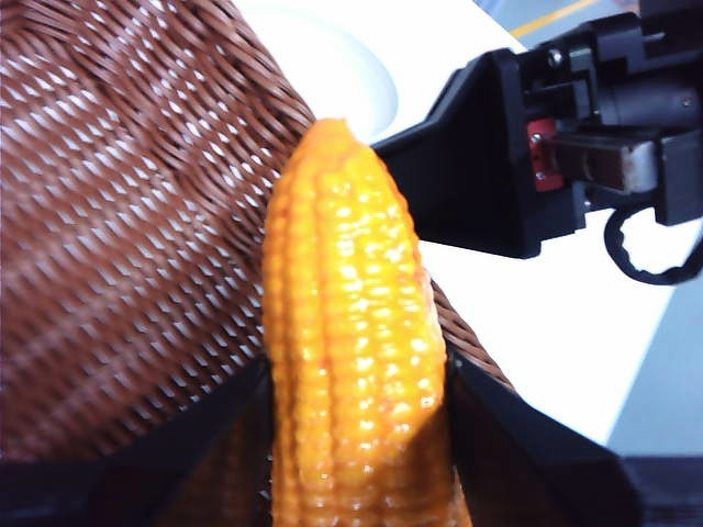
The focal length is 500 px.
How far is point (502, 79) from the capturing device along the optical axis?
171 millimetres

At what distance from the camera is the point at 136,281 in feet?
0.708

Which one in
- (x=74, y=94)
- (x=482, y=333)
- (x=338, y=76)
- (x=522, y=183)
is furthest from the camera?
(x=338, y=76)

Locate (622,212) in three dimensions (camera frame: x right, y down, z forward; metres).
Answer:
(0.105, -0.021, 0.200)

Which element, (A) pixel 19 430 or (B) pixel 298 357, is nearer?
(B) pixel 298 357

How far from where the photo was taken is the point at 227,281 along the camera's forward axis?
231 mm

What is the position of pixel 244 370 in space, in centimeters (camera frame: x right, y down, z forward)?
(-2.7, 2.5, 11.5)

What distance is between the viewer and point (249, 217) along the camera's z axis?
24.0 centimetres

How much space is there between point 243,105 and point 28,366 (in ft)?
0.467

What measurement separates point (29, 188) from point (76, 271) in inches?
1.55

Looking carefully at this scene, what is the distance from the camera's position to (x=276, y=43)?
0.552m

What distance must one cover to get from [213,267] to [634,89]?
0.183 metres

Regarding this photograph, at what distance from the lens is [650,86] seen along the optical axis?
0.174 meters

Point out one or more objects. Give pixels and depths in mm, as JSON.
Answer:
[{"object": "cob", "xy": [353, 350], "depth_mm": 114}]

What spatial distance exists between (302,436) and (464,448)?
0.118ft

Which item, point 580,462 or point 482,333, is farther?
point 482,333

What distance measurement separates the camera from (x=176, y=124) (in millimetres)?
235

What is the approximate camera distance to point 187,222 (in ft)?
0.758
